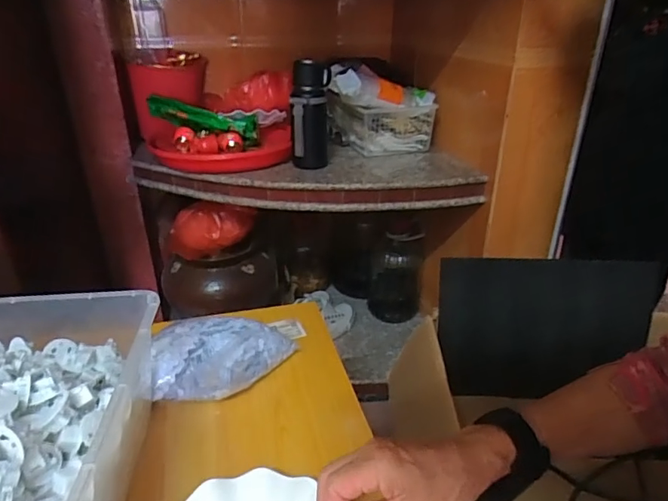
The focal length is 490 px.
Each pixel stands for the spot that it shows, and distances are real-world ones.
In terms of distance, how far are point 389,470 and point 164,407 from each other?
0.302 meters

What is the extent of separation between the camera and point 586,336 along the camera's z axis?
81.6 centimetres

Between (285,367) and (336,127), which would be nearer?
(285,367)

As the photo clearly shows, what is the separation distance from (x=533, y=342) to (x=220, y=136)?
2.574 feet

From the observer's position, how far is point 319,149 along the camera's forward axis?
1.078 m

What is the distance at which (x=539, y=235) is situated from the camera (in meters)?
1.101

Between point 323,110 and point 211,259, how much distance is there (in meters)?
0.481

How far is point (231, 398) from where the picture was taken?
0.570 meters

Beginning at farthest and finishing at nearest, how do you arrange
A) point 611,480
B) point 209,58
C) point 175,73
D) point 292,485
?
point 209,58 → point 175,73 → point 611,480 → point 292,485

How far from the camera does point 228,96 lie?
127.8cm

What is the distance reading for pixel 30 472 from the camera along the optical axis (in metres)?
0.350

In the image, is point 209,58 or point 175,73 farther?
point 209,58

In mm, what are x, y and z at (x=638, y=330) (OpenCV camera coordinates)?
(504, 131, 799)

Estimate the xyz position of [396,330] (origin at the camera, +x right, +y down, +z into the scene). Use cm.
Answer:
(18.7, 23.9, 144.2)

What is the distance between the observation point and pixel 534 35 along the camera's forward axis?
2.863 feet

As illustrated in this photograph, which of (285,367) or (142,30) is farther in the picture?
(142,30)

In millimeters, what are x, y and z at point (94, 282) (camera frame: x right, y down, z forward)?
(-678, 91, 1376)

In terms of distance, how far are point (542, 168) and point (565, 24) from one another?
27.8 cm

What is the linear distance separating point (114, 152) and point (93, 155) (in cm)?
5.2

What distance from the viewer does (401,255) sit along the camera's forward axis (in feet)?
4.501

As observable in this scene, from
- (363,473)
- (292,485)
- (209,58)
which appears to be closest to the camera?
(363,473)

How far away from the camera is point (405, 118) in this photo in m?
1.158

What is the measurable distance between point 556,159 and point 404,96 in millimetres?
376
